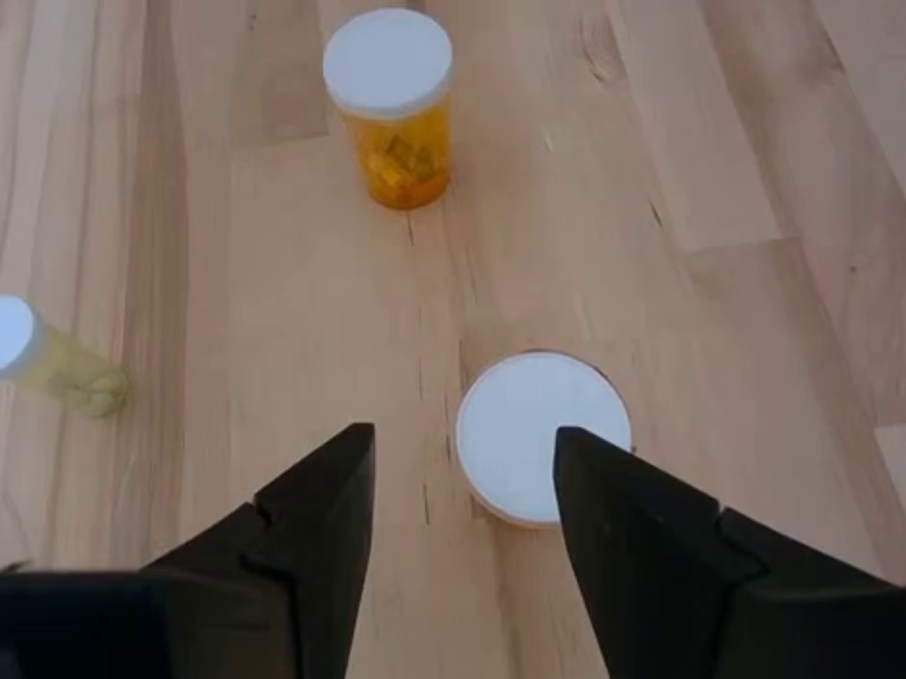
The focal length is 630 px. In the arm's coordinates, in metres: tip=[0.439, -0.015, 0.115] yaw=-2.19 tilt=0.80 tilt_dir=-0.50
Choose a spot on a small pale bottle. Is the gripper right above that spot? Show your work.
Small pale bottle: at (12, 347)
Going straight down, the gripper lands at: (491, 553)
Gap right in the image ≈ -0.143 m
Gap up in the image ≈ 0.053 m
Image right, in the arm's axes = (cos(yaw), sin(yaw)) = (cos(-2.19), sin(-2.19)) = (-0.580, -0.814)
Image up, in the arm's axes = (-sin(yaw), cos(yaw)) = (0.814, -0.580)
Move = gap right * image right + gap up * image up = -0.143 * (-0.580, -0.814) + 0.053 * (0.814, -0.580) = (0.126, 0.086) m
Goal = tip + move = (0.439, -0.015) + (0.126, 0.086) = (0.565, 0.071) m
Distance to move = sqrt(0.126^2 + 0.086^2) = 0.153 m
Lined up (within 0.02 m)? 0.153 >= 0.02, so no
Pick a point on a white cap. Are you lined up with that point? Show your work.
White cap: at (387, 64)
Going straight down, the gripper lands at: (491, 553)
Gap right in the image ≈ -0.026 m
Gap up in the image ≈ 0.148 m
Image right, in the arm's axes = (cos(yaw), sin(yaw)) = (cos(-2.19), sin(-2.19)) = (-0.580, -0.814)
Image up, in the arm's axes = (-sin(yaw), cos(yaw)) = (0.814, -0.580)
Move = gap right * image right + gap up * image up = -0.026 * (-0.580, -0.814) + 0.148 * (0.814, -0.580) = (0.136, -0.065) m
Goal = tip + move = (0.439, -0.015) + (0.136, -0.065) = (0.575, -0.080) m
Distance to move = sqrt(0.136^2 + (-0.065)^2) = 0.151 m
Lined up (within 0.02 m)? 0.151 >= 0.02, so no
